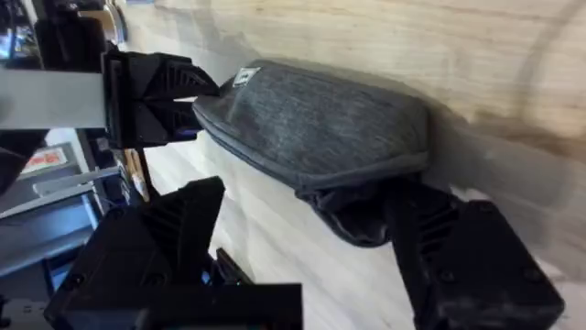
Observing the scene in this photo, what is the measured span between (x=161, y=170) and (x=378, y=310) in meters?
0.680

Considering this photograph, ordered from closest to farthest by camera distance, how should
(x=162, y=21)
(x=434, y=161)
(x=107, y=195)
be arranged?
(x=434, y=161) → (x=162, y=21) → (x=107, y=195)

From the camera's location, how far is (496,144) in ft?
0.617

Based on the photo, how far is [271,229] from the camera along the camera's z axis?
0.451 metres

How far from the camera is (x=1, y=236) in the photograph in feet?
8.879

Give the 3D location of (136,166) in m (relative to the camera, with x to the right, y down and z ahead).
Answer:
(-0.667, 0.026, 1.397)

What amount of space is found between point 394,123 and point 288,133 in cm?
6.8

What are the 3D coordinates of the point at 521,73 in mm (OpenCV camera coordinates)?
(113, -43, 168)

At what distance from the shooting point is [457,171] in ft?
0.696

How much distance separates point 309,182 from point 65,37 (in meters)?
0.336

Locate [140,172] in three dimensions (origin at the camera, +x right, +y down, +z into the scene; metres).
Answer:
(-0.646, 0.052, 1.384)

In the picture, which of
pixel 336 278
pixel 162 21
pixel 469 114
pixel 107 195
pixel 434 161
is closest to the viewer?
pixel 469 114

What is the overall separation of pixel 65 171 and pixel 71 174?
67 mm

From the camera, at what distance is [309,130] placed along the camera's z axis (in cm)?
21.3

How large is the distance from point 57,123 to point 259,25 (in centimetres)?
22.0

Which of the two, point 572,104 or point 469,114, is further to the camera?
point 469,114

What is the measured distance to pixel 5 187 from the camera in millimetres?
352

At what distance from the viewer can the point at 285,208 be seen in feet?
1.329

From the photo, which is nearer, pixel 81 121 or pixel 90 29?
pixel 81 121

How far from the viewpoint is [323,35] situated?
0.874 ft

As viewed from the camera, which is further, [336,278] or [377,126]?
[336,278]

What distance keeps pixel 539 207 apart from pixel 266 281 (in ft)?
1.386

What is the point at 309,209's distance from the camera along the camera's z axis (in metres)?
0.363
